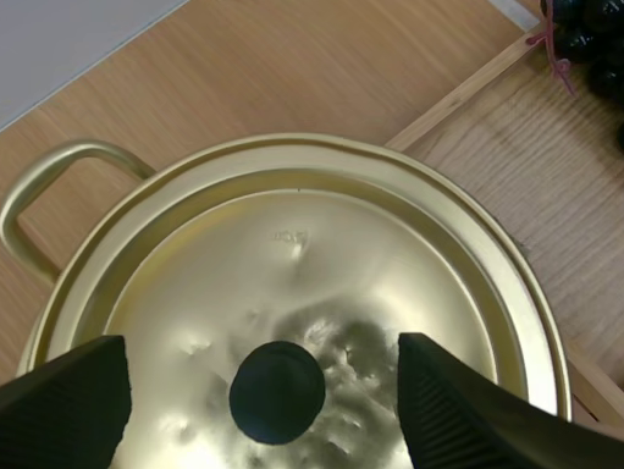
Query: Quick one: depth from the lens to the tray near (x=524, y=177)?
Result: I'd say 23.4 centimeters.
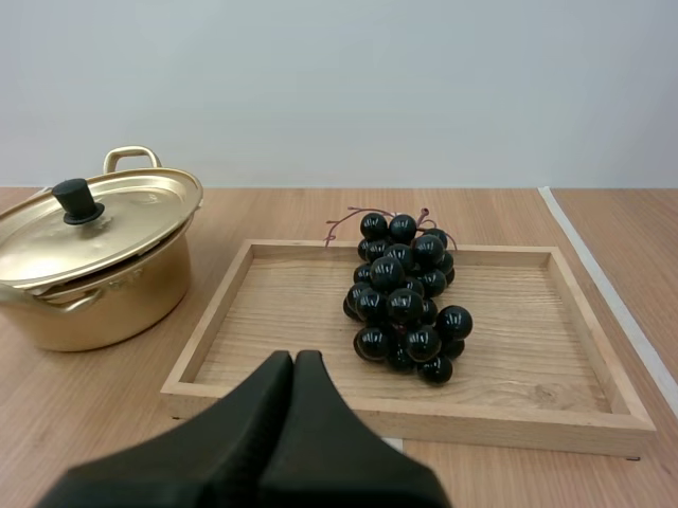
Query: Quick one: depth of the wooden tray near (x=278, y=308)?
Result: I'd say 30.7 centimeters.
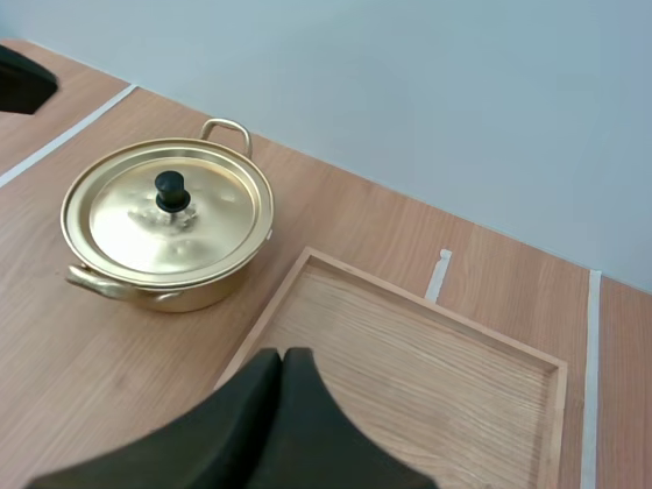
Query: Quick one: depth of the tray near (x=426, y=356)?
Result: I'd say 39.4 centimeters.
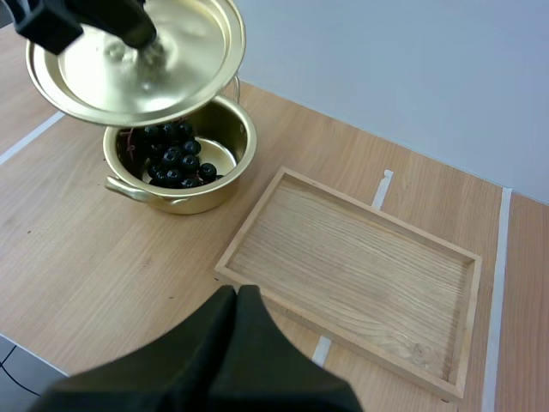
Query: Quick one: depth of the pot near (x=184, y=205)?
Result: I'd say 36.4 centimeters.
